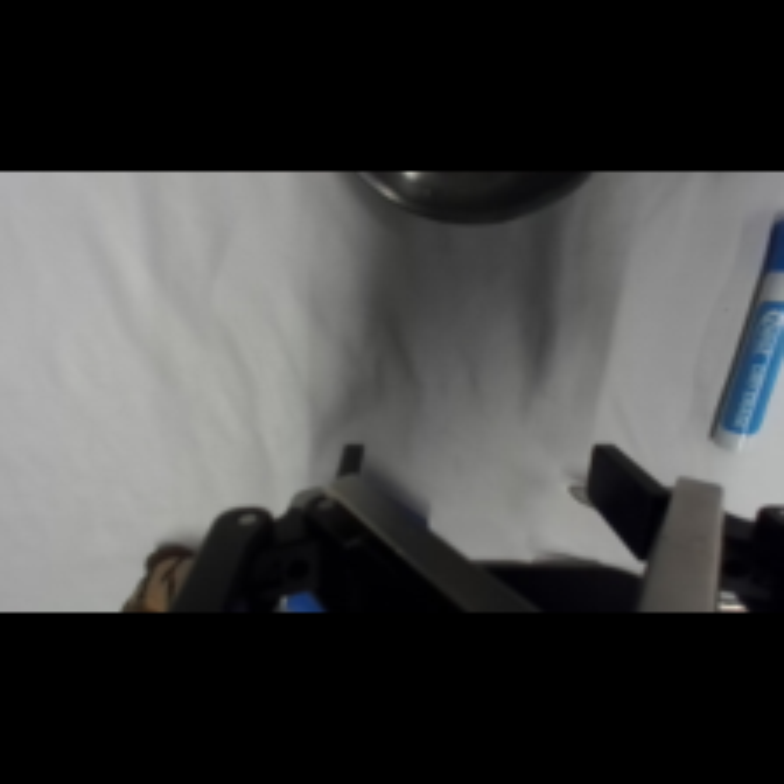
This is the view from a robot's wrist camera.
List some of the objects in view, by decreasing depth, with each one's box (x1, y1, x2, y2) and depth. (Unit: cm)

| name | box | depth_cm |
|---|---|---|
| brown object | [122, 546, 196, 612] | 24.8 |
| blue marker | [714, 220, 784, 452] | 23.0 |

